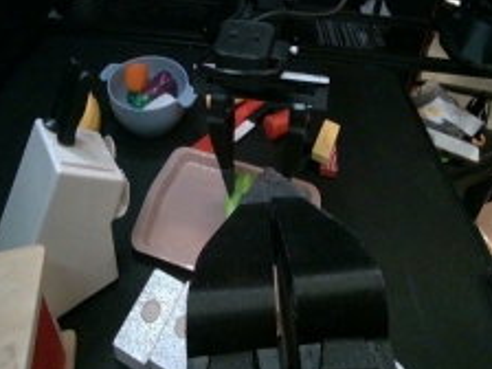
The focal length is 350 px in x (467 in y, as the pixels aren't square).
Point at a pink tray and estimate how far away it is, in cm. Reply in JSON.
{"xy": [183, 205], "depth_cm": 44.5}
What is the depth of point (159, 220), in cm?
42.8
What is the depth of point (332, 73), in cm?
68.9
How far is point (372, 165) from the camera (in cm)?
52.8
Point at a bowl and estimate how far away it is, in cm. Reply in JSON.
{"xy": [150, 121], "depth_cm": 49.9}
